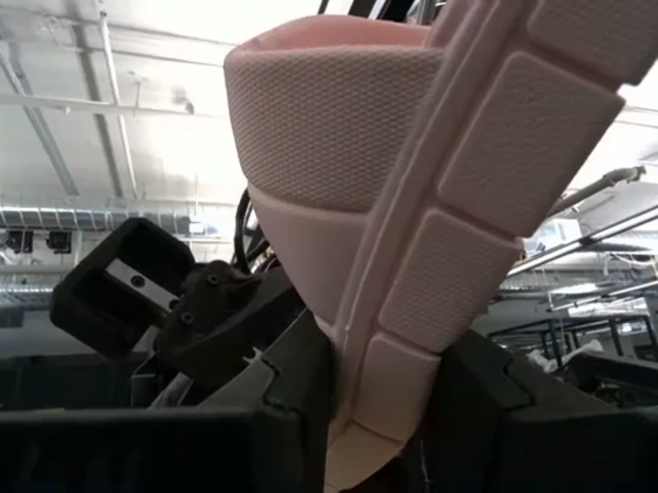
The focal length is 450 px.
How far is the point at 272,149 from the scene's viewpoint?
7.5 centimetres

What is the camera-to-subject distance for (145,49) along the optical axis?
272.0cm

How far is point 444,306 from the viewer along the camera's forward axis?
2.95 inches

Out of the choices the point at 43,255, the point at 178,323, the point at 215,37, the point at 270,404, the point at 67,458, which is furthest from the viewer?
the point at 43,255

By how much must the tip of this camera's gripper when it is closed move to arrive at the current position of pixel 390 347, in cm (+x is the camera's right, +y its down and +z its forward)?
(0.0, -0.2, -3.0)

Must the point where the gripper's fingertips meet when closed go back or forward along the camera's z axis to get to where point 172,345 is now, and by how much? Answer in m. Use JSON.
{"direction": "forward", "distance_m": 0.073}

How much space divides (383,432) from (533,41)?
0.242 feet

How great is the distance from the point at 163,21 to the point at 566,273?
4.717 m

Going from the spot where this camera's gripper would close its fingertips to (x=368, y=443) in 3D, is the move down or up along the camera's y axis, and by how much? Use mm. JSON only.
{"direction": "down", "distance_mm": 21}

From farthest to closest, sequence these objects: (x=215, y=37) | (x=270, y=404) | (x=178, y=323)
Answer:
(x=215, y=37) → (x=178, y=323) → (x=270, y=404)

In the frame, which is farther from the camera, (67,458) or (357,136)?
(357,136)

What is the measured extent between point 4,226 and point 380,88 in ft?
15.493

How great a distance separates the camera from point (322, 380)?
7.7 cm

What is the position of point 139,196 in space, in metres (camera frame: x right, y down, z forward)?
(-1.709, -0.450, 3.994)

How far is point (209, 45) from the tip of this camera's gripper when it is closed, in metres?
3.005

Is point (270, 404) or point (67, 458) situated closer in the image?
point (67, 458)

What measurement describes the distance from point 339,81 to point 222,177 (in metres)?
3.922

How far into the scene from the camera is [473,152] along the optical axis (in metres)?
0.065

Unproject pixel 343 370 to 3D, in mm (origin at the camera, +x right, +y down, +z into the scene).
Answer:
(3, 24, 85)

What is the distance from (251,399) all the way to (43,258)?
5.243 metres

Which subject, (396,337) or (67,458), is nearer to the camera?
(67,458)

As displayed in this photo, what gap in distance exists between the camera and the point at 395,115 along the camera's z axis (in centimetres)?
6.7

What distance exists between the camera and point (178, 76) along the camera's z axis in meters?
2.910

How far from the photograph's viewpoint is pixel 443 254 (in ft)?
0.235

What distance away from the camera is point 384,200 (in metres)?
0.072

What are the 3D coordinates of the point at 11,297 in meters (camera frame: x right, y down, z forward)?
(-3.245, 0.526, 4.501)
